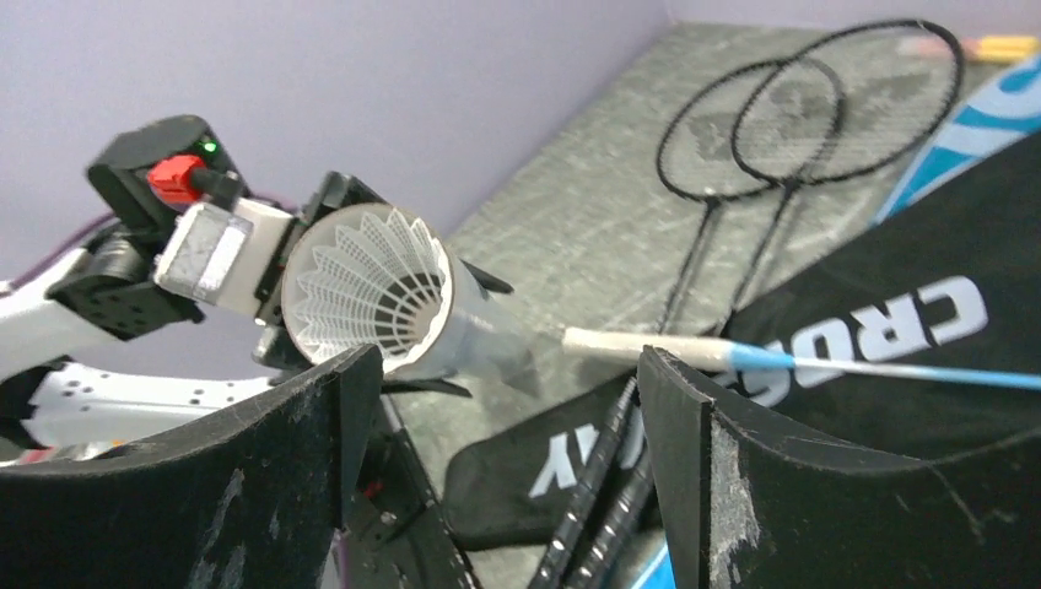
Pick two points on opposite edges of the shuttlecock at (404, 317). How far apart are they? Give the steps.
Actual span ≈ 6.2 cm
Endpoints: (404, 211), (404, 379)
Span in pixels = 379 − 211 = 168 px
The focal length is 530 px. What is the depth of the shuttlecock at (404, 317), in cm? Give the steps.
Distance from the camera = focal length × actual span / span in pixels = 530 × 6.2 / 168 = 19.6 cm
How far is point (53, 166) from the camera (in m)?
0.579
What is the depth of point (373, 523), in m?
0.549
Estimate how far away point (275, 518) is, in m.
0.088
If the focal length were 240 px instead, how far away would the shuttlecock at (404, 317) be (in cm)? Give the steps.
Distance from the camera = focal length × actual span / span in pixels = 240 × 6.2 / 168 = 8.9 cm
